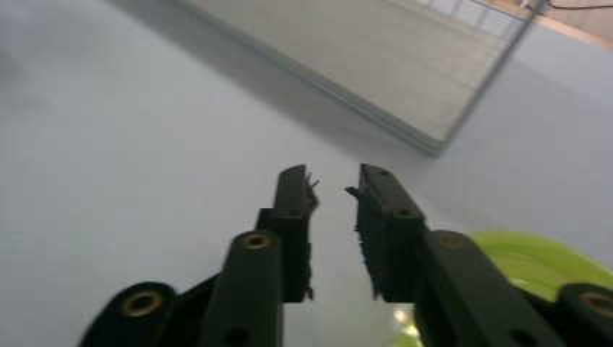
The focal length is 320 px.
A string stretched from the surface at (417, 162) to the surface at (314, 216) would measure 9cm.
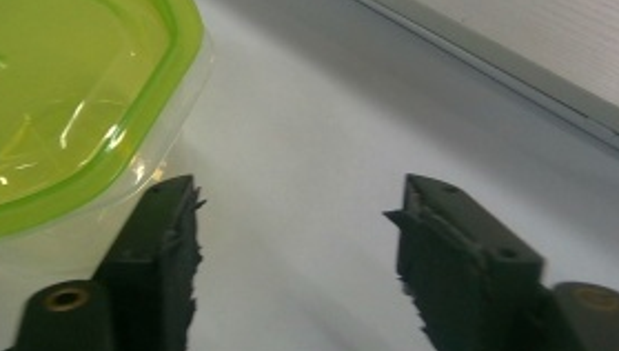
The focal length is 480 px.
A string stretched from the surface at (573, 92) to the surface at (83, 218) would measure 18cm.
